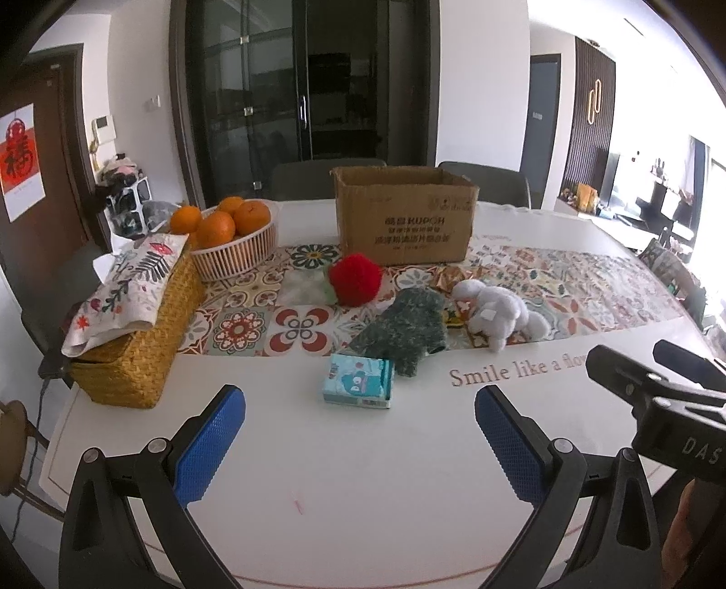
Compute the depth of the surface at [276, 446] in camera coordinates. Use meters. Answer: ~0.253 m
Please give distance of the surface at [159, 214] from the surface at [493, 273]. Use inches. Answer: ~73.0 in
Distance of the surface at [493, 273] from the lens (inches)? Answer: ~19.0 in
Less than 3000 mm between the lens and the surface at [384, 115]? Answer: Yes
